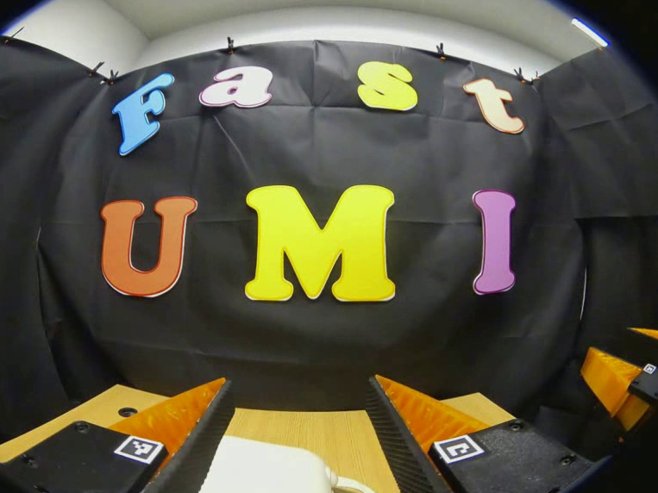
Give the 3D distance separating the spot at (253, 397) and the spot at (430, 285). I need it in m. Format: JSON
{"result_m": 0.527}
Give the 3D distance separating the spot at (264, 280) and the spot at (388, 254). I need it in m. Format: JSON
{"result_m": 0.286}
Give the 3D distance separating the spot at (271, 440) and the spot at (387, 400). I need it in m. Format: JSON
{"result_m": 0.506}
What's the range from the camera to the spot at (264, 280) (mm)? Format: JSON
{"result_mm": 579}
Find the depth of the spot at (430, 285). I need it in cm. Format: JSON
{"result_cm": 61.1}
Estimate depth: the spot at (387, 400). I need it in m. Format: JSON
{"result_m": 0.106}
